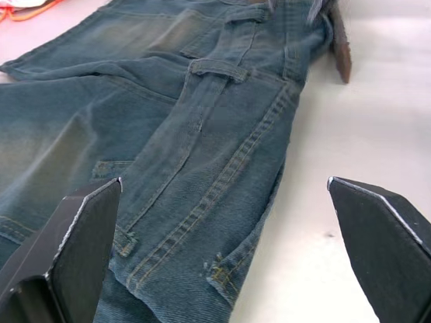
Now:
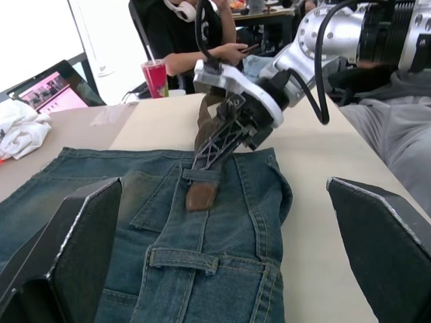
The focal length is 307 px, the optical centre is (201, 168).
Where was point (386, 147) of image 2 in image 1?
out of view
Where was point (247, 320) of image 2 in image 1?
[261, 116]
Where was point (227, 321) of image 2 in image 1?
[245, 113]
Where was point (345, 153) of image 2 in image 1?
[405, 12]
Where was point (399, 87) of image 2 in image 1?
out of view
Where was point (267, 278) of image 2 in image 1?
[286, 92]
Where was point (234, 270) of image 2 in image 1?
[259, 81]
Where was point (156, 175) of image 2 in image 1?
[209, 15]
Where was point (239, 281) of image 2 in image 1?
[262, 90]
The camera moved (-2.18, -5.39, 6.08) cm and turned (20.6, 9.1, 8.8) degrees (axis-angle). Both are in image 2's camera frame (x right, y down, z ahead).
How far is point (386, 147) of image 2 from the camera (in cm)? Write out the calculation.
Same point in image 1: out of view, so can't triangulate
Depth ≈ 79.4 cm
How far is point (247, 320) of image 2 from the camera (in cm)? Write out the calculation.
Same point in image 1: (261, 116)
Lens distortion: small
Corrected for the turn = (261, 116) rotated by (-20.6, -9.1, -8.8) degrees = (211, 223)
Shift in y = 223 - 320 = -97 px
Pixels from centre = 223 - 168 = 55 px
Depth = (focal length · move down - pixels from centre · move ahead) / shift = (307 · (-5.39) - 55 · 6.08) / (-97) = (-1654.73 - 334.4) / (-97) = -1989.13 / (-97) = 20.5 cm
